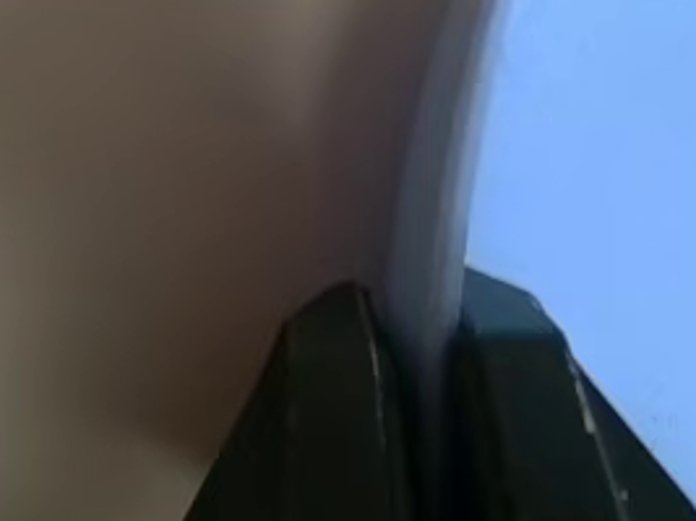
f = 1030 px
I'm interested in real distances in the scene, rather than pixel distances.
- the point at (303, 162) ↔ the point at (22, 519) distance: 0.047 metres
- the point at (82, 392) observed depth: 0.093 metres
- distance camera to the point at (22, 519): 0.088 metres
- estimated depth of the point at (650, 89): 0.132 metres
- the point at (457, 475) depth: 0.072 metres
